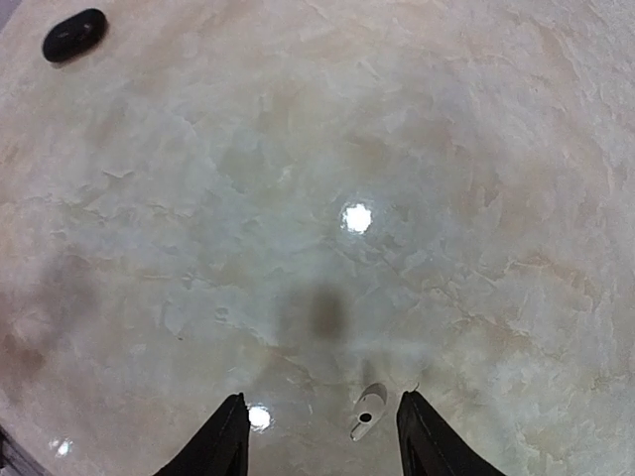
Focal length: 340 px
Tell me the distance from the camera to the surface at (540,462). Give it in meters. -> 0.162
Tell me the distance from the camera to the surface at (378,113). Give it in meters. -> 0.189
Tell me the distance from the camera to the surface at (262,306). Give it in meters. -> 0.182
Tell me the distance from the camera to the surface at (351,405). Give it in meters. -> 0.175
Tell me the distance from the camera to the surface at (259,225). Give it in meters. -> 0.187
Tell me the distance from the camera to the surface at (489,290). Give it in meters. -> 0.177
